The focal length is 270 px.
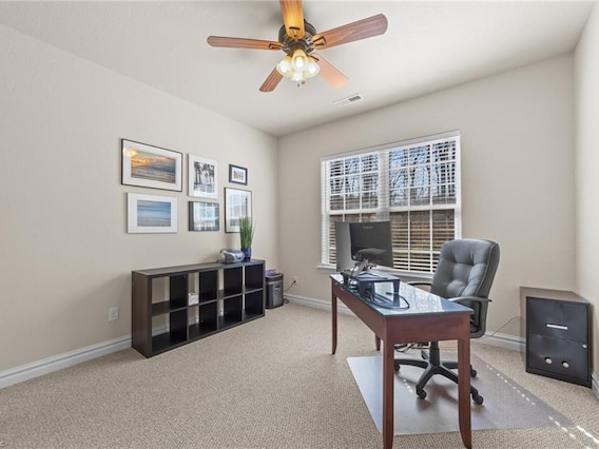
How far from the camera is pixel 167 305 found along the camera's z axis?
2932 mm

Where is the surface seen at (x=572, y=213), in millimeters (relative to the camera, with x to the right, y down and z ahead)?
(2485, -101, 2362)

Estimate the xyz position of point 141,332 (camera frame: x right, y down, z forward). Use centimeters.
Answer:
(-154, 106, 265)

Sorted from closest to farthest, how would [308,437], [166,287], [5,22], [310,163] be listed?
1. [308,437]
2. [5,22]
3. [166,287]
4. [310,163]

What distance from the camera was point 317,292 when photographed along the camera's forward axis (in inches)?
161

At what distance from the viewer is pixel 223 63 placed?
258cm

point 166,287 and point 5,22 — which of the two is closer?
point 5,22

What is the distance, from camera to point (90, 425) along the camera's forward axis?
1.66m

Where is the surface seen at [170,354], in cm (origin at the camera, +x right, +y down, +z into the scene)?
(-124, 126, 260)

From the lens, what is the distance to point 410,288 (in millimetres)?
2020

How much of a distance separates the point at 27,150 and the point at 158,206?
1.12 meters

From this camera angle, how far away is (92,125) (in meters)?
2.60

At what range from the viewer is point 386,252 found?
197 centimetres

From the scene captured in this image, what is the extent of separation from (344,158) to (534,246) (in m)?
2.41

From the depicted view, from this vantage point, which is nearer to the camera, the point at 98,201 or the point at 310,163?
the point at 98,201

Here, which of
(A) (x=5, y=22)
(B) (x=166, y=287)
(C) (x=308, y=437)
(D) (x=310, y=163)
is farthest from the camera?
(D) (x=310, y=163)

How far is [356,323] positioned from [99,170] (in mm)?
3287

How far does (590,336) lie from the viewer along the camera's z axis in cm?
194

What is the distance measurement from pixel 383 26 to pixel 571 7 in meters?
1.49

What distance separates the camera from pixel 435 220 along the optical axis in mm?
3109

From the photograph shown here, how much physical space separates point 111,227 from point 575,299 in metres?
4.17

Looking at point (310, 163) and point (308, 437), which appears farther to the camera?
point (310, 163)

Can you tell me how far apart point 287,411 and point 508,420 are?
137 centimetres
